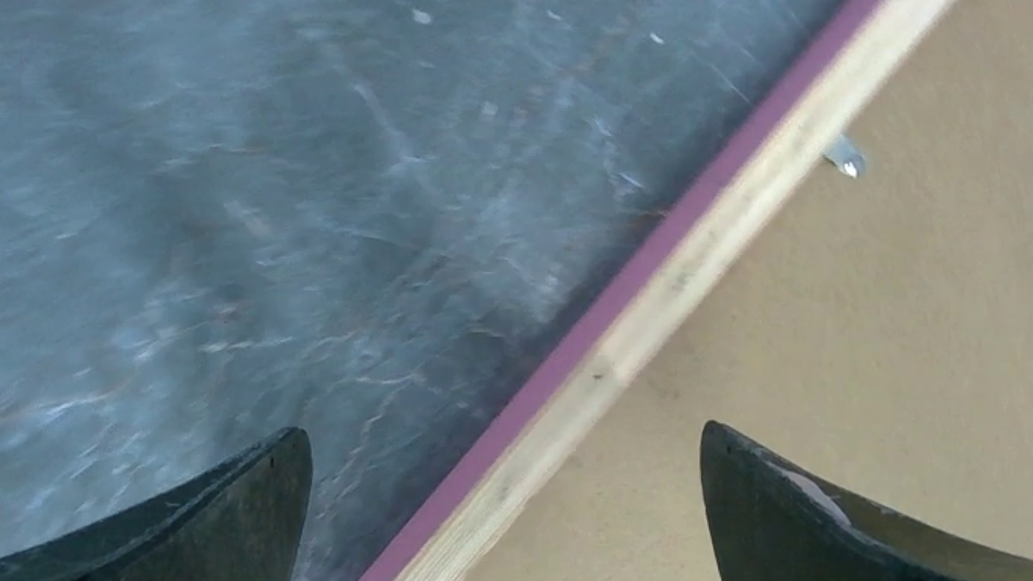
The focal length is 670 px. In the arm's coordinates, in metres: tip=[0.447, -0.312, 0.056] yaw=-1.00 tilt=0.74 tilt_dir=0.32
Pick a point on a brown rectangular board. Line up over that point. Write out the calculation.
Brown rectangular board: at (890, 13)
Going straight down, the gripper lands at: (474, 399)
Offset right in the picture: about 0.107 m
Offset up in the picture: about 0.101 m
Picture right, in the arm's axes = (cos(yaw), sin(yaw)) = (cos(-1.00), sin(-1.00)) = (0.540, -0.841)
Picture up, in the arm's axes = (-sin(yaw), cos(yaw)) = (0.841, 0.540)
Move = offset right * picture right + offset up * picture up = 0.107 * (0.540, -0.841) + 0.101 * (0.841, 0.540) = (0.143, -0.035) m
New position = tip + move = (0.447, -0.312) + (0.143, -0.035) = (0.590, -0.347) m
Distance to move = sqrt(0.143^2 + (-0.035)^2) = 0.147 m
Lined up before the move (within 0.02 m)? 0.147 >= 0.02, so no
